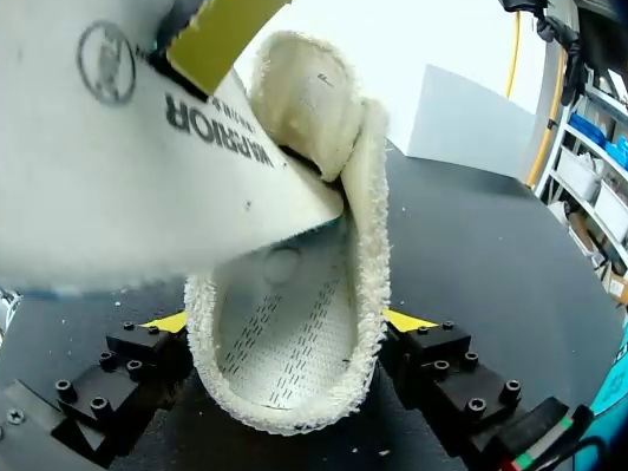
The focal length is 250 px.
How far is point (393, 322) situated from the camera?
3.52 inches

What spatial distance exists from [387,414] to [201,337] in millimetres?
90

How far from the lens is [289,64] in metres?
0.118

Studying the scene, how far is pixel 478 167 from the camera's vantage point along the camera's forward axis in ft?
1.160

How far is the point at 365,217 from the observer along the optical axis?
93 millimetres

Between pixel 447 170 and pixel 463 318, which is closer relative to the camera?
pixel 463 318

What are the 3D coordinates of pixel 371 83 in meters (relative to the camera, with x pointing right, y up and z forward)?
(0.123, 0.306, 0.430)

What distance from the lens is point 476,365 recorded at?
0.199ft

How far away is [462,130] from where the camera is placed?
1.008ft

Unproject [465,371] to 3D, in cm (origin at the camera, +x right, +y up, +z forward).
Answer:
(4.9, -4.3, 5.9)

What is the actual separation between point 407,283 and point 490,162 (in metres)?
0.358

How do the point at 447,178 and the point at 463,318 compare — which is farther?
the point at 447,178

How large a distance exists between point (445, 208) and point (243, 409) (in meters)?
0.249

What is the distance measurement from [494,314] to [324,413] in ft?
0.471

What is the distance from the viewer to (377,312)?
8.3 centimetres

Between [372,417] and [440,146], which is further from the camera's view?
[440,146]

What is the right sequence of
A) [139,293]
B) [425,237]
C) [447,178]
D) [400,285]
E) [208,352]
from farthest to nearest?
[447,178]
[425,237]
[400,285]
[139,293]
[208,352]

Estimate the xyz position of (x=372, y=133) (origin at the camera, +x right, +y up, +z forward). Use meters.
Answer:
(0.026, 0.043, 0.099)

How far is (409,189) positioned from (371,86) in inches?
12.18

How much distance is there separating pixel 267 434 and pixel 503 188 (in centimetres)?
43.8

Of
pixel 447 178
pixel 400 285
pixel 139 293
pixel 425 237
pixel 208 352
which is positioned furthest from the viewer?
pixel 447 178

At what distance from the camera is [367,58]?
428 mm

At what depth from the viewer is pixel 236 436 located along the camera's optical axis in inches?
3.03
